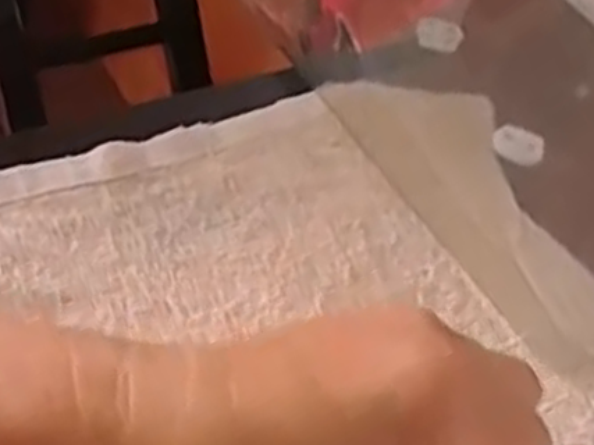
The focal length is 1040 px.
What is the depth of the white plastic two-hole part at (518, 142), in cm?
45.8
